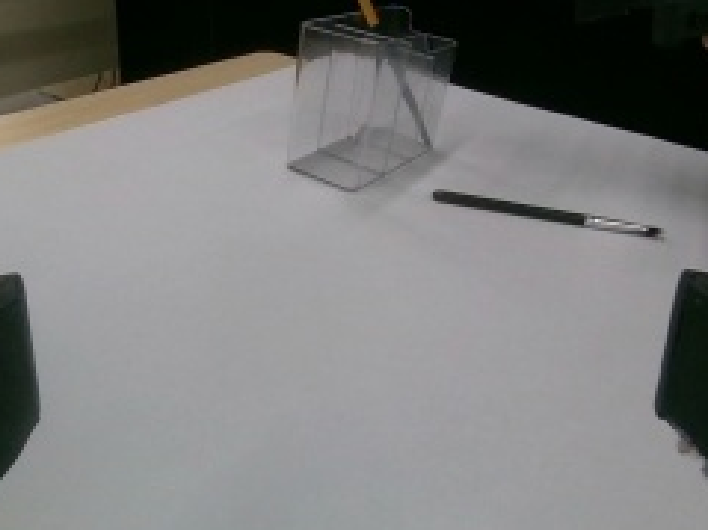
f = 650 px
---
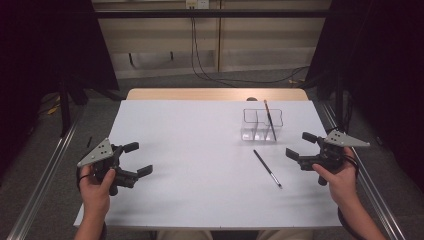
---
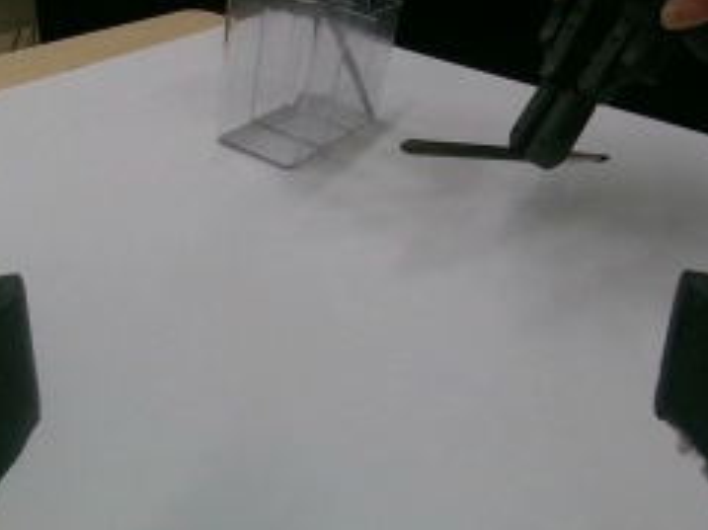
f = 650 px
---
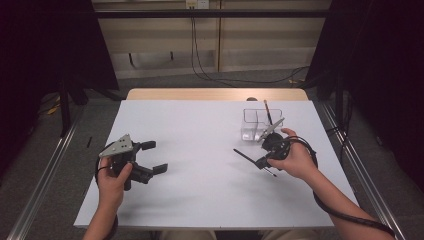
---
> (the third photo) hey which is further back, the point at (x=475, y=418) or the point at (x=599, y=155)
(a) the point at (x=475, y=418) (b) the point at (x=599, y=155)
b
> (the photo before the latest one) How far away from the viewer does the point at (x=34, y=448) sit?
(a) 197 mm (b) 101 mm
a
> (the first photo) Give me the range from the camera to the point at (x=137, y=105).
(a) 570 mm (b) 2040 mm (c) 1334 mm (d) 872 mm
a
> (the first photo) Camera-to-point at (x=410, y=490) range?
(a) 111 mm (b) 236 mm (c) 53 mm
b
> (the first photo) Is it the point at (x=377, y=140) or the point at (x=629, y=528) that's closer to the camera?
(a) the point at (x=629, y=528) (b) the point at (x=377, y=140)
a
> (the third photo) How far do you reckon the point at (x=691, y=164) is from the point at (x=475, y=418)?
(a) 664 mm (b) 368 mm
b
